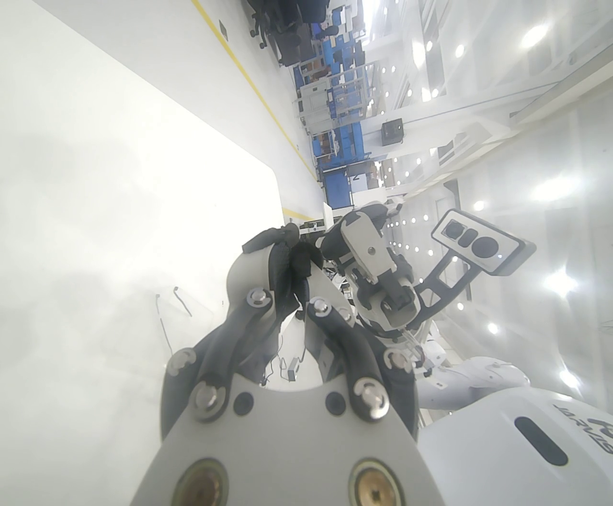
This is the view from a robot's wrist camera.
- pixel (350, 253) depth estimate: 0.18 metres.
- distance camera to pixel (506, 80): 3.70 metres.
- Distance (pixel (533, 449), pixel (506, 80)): 5.77 metres.
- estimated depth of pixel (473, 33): 3.91 metres.
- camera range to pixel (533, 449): 0.29 metres.
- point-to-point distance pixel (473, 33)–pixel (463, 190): 2.93 metres.
